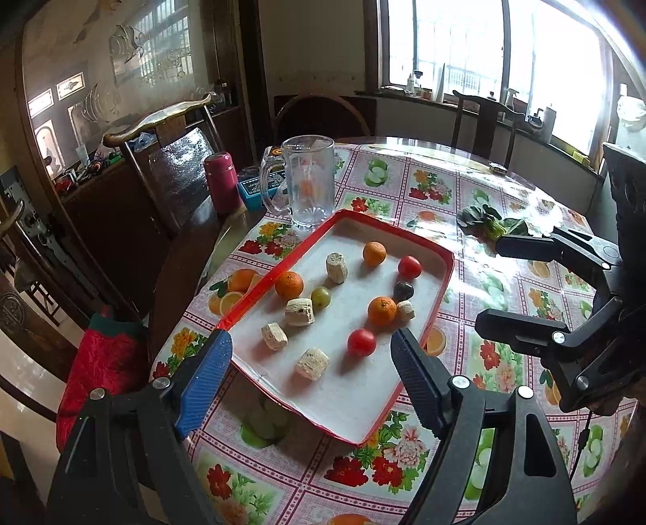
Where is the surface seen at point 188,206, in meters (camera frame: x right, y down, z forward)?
(-0.391, -0.187, 0.708)

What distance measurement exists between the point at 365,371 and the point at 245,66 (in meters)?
1.97

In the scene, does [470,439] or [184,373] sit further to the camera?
[184,373]

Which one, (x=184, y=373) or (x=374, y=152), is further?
(x=374, y=152)

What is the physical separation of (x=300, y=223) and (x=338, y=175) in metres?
0.17

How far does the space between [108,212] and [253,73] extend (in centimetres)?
136.7

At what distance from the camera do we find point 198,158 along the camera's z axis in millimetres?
688

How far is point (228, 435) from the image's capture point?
0.20 m

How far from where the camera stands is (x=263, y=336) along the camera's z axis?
0.27m

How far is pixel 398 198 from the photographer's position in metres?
0.47

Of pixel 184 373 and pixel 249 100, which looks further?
pixel 249 100

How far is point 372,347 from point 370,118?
1714mm

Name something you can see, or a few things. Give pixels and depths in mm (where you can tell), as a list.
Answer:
- dark plum [403, 290]: 301 mm
- red-rimmed tray [258, 291]: 310 mm
- flowered tablecloth [403, 189]: 478 mm
- green grape-like fruit [321, 297]: 301 mm
- clear glass mug [309, 181]

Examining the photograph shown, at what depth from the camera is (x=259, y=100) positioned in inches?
60.22

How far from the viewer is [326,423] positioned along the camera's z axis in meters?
0.21

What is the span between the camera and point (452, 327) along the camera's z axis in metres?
0.28

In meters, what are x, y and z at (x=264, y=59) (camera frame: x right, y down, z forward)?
(-0.344, -1.510, 1.329)

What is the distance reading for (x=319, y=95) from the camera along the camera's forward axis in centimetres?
150.9
